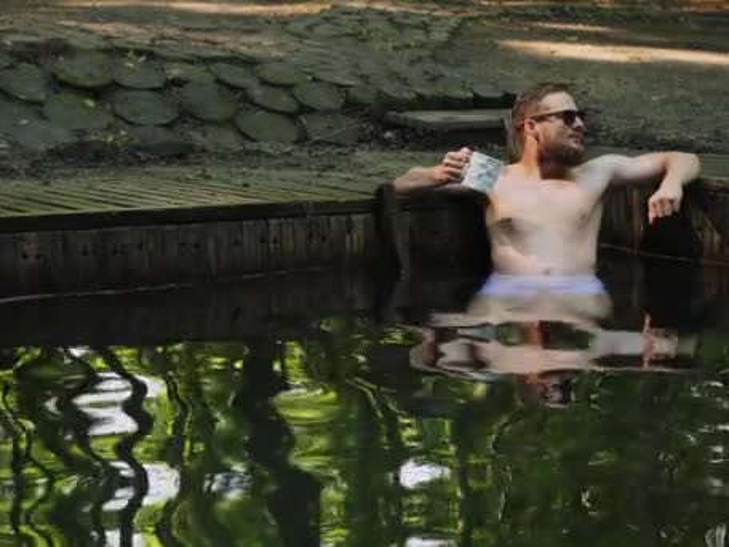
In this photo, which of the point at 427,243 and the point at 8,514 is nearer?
the point at 8,514

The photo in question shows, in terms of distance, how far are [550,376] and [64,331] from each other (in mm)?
1767

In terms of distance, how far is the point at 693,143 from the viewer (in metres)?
8.45

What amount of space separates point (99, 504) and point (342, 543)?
1.92 ft

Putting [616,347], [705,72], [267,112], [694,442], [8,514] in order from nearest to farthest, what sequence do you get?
[8,514] → [694,442] → [616,347] → [267,112] → [705,72]

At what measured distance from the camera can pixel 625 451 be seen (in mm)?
3825

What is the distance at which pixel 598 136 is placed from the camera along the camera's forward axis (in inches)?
343

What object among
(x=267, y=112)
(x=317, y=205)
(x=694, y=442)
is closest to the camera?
(x=694, y=442)

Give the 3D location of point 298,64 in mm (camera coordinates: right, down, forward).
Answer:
(-417, -1311, 9566)

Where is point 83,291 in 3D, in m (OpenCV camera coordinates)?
(-1.10, 0.07, 5.93)

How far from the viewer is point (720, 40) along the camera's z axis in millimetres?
14262

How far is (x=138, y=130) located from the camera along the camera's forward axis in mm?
8407

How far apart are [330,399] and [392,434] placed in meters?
0.45

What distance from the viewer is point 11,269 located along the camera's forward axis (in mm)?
5765

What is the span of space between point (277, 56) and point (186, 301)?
4080 millimetres

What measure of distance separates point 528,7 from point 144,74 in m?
8.78

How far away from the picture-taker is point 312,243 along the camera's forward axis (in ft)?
20.9

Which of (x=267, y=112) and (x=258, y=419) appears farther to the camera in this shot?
(x=267, y=112)

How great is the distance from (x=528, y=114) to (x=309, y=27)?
20.8 ft

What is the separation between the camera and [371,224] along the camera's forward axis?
21.2 feet

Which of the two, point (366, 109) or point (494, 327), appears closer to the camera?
point (494, 327)

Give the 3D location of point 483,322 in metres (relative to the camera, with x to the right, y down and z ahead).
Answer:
(0.43, 0.18, 5.52)

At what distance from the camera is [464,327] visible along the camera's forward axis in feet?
17.9
